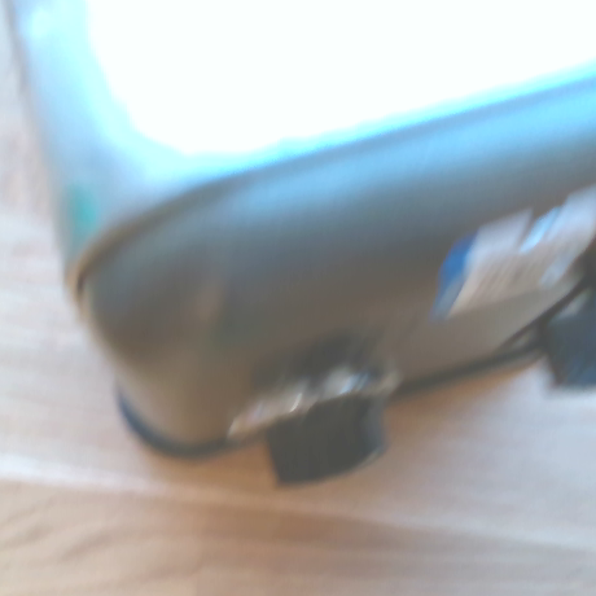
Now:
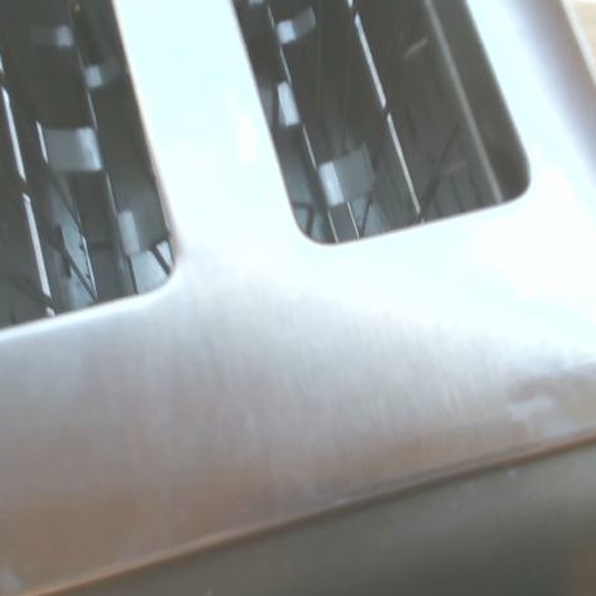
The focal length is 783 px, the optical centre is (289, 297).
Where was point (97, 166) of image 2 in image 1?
out of view
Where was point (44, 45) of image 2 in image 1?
out of view
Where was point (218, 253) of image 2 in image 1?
out of view
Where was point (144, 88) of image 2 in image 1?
out of view
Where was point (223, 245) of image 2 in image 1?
out of view
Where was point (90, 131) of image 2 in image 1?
out of view
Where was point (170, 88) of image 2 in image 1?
out of view
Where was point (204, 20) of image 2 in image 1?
out of view
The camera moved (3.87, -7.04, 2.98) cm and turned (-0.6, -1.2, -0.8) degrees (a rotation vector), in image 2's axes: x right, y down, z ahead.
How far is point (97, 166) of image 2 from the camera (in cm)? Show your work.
In image 1: out of view, so can't triangulate
Depth by eye ≈ 21.2 cm
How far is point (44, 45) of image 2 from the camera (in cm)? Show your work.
In image 1: out of view, so can't triangulate
Depth by eye ≈ 21.5 cm
